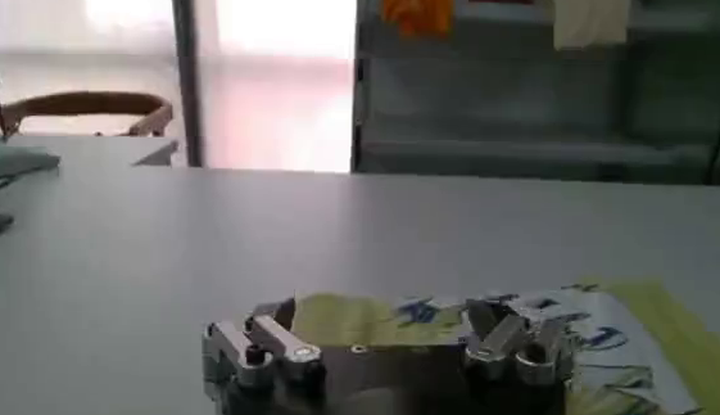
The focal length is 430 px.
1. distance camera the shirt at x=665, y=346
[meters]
0.295
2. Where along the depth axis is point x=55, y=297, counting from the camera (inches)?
12.7
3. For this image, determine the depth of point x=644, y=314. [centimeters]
32.8
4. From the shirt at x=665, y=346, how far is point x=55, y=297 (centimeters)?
44.9
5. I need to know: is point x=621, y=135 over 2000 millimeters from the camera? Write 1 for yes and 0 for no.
0
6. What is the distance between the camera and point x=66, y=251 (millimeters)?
392
